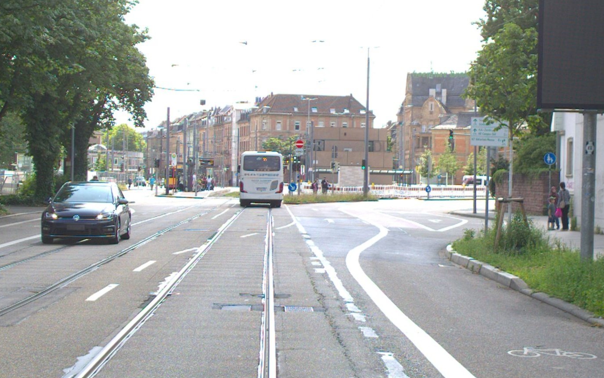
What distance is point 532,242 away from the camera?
103 ft

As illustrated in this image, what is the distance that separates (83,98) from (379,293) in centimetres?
5664

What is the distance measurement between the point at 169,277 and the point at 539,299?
583cm

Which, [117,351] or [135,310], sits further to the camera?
[135,310]

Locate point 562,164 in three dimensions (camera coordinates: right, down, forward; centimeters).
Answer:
(1329, -127, 7678)

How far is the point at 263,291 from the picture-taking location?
2093 cm

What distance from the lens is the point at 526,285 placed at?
79.5 ft

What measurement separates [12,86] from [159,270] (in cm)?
3576

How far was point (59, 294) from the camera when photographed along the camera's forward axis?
1959cm

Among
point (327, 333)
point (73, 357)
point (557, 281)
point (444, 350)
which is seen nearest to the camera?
point (73, 357)

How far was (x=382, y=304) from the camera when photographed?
1961 cm

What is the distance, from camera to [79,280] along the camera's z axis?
73.3 ft

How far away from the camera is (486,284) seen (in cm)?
2441

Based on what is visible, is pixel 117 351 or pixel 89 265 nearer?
pixel 117 351

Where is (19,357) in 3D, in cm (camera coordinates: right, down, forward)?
(-241, 142, 1274)

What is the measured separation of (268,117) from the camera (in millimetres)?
77726

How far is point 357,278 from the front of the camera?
24.1m

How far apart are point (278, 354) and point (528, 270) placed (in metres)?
12.9

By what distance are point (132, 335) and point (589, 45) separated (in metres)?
12.4

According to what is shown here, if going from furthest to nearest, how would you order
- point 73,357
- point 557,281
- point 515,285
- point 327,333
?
point 515,285 → point 557,281 → point 327,333 → point 73,357

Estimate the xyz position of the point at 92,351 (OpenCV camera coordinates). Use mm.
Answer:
(-1872, 1442, 13346)

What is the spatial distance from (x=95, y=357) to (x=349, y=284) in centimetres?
989

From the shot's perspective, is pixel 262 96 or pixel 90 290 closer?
pixel 90 290
